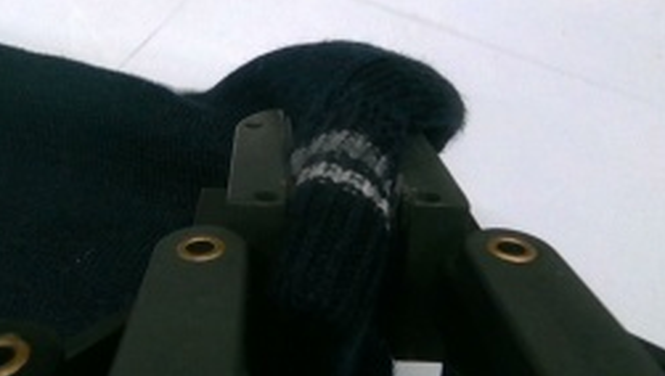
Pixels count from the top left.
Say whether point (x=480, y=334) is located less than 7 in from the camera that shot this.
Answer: Yes.
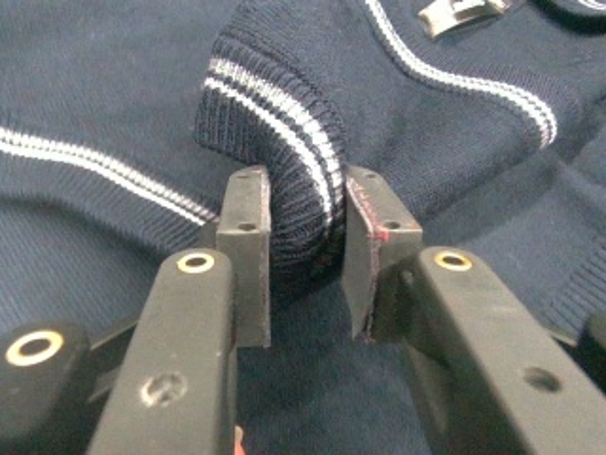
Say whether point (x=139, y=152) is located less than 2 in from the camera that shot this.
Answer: No.
